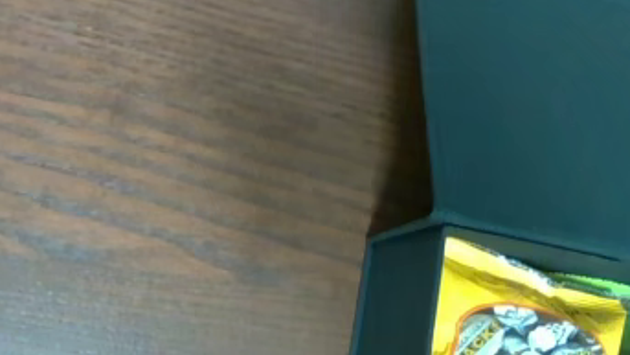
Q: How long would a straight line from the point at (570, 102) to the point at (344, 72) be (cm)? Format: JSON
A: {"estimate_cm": 10.8}
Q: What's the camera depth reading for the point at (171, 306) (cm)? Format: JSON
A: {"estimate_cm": 26.6}
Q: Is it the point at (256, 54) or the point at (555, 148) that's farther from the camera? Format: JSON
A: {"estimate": "point at (256, 54)"}
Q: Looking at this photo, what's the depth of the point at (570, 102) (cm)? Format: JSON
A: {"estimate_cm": 27.2}
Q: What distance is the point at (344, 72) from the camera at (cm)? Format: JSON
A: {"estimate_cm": 30.5}
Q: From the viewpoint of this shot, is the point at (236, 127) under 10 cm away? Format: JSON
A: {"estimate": false}
